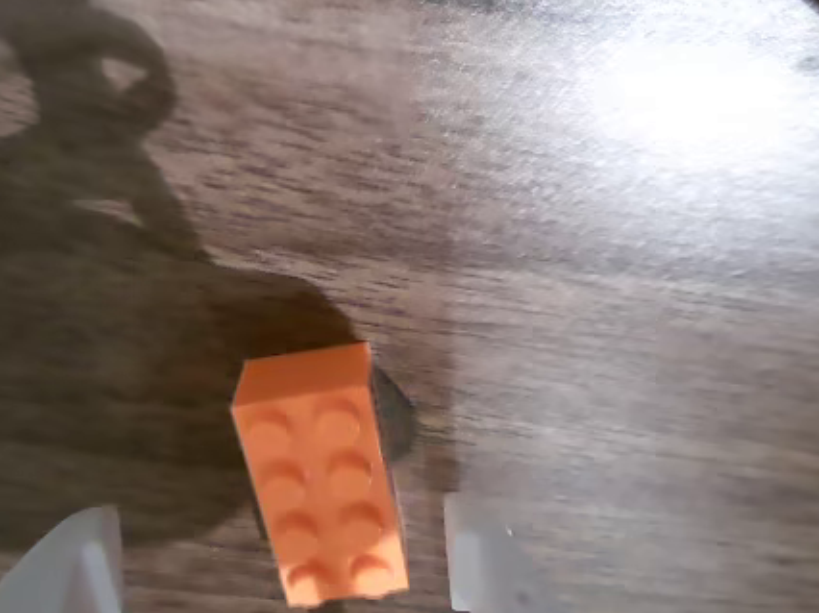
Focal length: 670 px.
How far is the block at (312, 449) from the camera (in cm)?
9.2
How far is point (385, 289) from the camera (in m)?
0.101
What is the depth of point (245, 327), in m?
0.103
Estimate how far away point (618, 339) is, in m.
0.105
